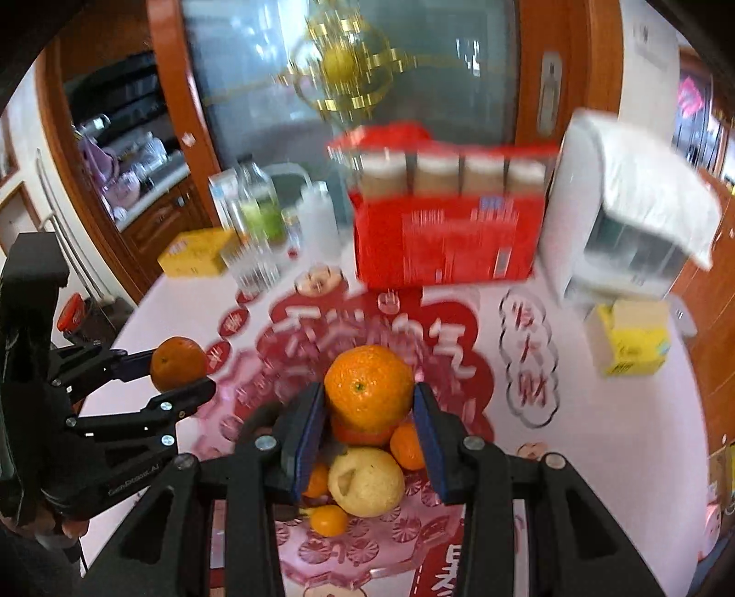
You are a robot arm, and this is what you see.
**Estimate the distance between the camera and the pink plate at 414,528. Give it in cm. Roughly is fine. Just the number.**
18

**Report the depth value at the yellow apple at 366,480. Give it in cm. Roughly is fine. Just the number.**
20

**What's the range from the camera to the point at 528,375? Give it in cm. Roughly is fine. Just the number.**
31

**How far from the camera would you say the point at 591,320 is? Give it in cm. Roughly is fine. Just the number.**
33

